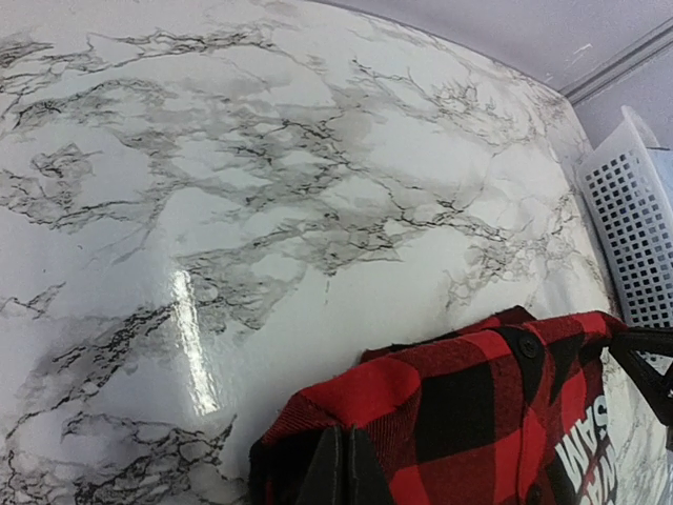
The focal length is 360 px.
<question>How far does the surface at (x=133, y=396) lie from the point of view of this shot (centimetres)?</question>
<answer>11.6 centimetres</answer>
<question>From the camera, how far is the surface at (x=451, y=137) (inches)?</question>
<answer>10.2 inches</answer>
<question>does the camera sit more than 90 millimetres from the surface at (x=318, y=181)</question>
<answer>yep</answer>
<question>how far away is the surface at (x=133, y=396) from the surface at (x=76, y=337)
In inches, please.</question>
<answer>1.3 inches</answer>
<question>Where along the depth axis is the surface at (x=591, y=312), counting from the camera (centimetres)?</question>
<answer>19.9 centimetres</answer>
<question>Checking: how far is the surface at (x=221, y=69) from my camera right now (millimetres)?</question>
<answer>178 millimetres</answer>
